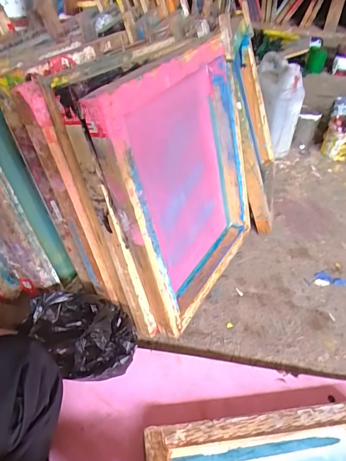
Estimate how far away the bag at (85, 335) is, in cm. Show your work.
Opposite edges: (19, 330), (134, 330)
True span ≈ 20.6 cm
Span in the image = 134 - 19 = 115 px
Focal length ≈ 370 px
Depth = focal length × true span / span in the image = 370 × 20.6 / 115 = 66.3 cm
